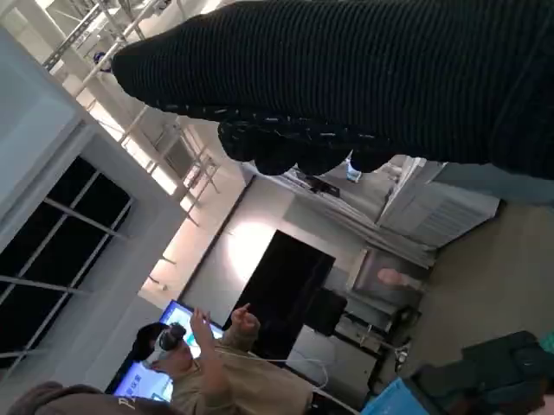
Need the farther of the point at (318, 169) and the point at (363, 115) from the camera.
Answer: point at (318, 169)
what is distance of the glove @ (346, 78) to the camera
(in centimeters)
Answer: 6.6
What's the range from the camera to the point at (374, 69), in centimeters?
Answer: 6.5
Range to the point at (181, 366), in centimeters?
Answer: 112.8
Find the distance between the point at (270, 92) and the camera. (in centimeters)
Answer: 7.3
Please give distance of the point at (354, 34) from the glove @ (346, 78). (in centimeters)
Answer: 0.8
